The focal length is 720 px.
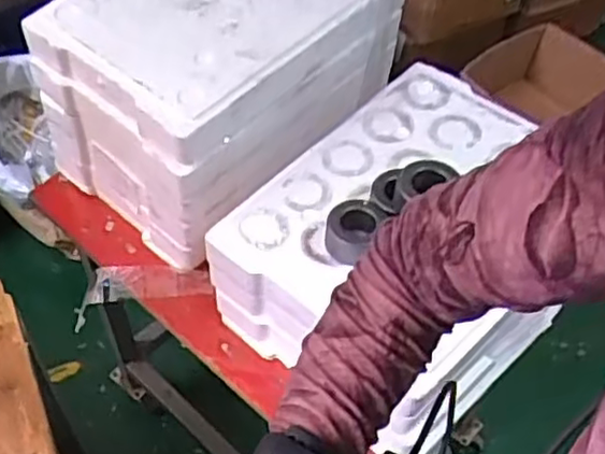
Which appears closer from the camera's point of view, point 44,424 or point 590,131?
point 590,131

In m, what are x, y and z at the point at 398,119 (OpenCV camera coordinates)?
(0.104, -0.121, 0.898)

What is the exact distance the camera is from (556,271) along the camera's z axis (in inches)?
14.08

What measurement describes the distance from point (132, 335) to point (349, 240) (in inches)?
27.87

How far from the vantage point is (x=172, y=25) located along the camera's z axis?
2.874 feet

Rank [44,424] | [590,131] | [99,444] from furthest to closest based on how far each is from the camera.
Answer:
[99,444] > [44,424] > [590,131]

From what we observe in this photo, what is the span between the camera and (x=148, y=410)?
4.905ft

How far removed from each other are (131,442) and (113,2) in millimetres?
956

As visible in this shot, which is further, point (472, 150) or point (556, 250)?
point (472, 150)

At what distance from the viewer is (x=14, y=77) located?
1.527 metres

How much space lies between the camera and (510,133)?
2.916 ft

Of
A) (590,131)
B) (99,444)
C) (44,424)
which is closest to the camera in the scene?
(590,131)

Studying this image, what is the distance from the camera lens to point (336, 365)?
17.56 inches

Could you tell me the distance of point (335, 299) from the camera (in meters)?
0.473

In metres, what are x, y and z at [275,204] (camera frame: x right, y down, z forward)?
(-0.033, -0.023, 0.809)

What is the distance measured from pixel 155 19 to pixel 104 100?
4.95 inches

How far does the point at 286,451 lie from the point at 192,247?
0.487 m

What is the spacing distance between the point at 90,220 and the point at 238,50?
0.329 m

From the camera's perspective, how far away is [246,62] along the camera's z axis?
81.4cm

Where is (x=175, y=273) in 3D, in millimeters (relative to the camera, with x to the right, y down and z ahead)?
(-164, 60, 915)

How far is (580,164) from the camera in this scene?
0.331 metres

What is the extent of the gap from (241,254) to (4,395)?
1.172ft
